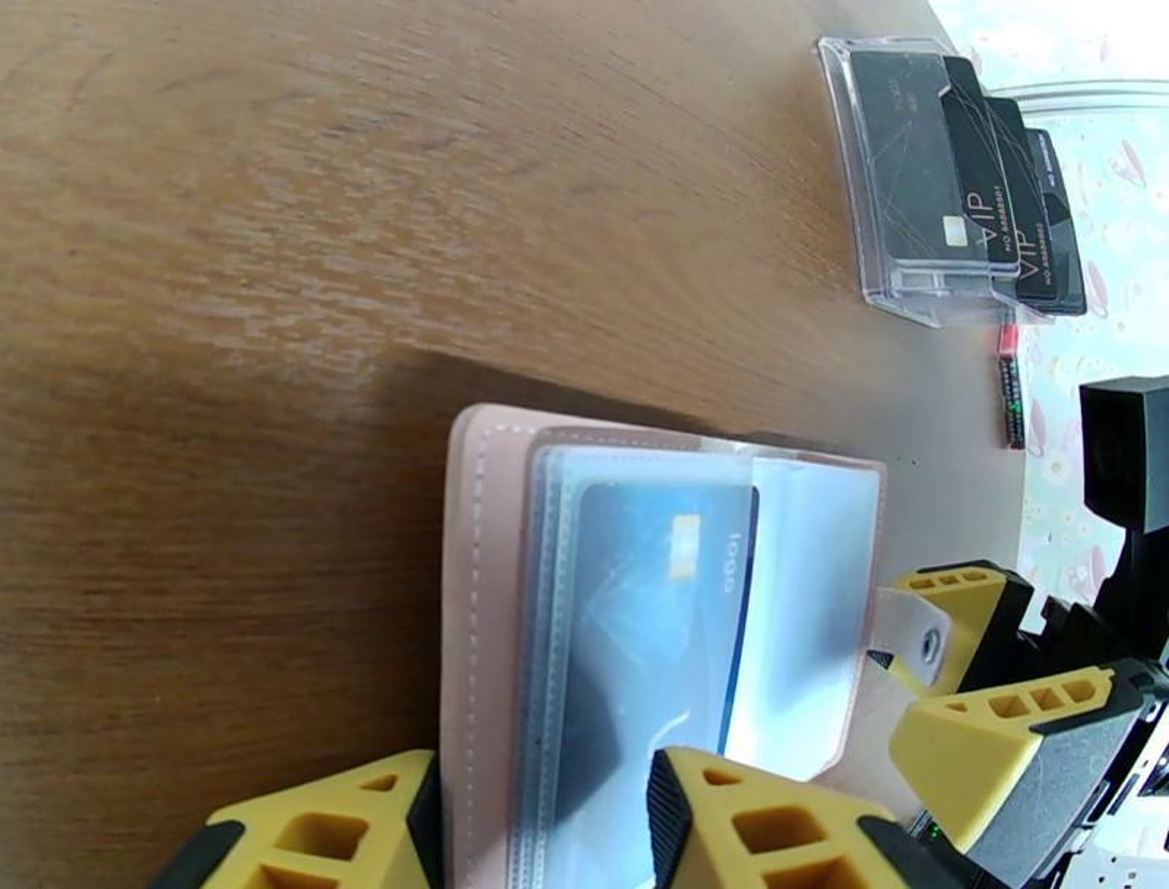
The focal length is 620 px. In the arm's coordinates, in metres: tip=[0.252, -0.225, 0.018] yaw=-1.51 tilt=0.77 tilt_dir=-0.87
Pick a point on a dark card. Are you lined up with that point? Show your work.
Dark card: pixel (658, 616)
Where the gripper would land, going straight down: (575, 763)
Error right in the picture: about 0.014 m
Error up in the picture: about 0.023 m
Picture right, in the arm's axes = (cos(yaw), sin(yaw)) = (cos(-1.51), sin(-1.51)) = (0.061, -0.998)
Picture up, in the arm's axes = (-sin(yaw), cos(yaw)) = (0.998, 0.061)
Move = error right * picture right + error up * picture up = 0.014 * (0.061, -0.998) + 0.023 * (0.998, 0.061) = (0.024, -0.013) m
Goal = tip + move = (0.252, -0.225) + (0.024, -0.013) = (0.276, -0.238) m
Length of the move = sqrt(0.024^2 + (-0.013)^2) = 0.027 m
Lined up (within 0.02 m)? 0.027 >= 0.02, so no
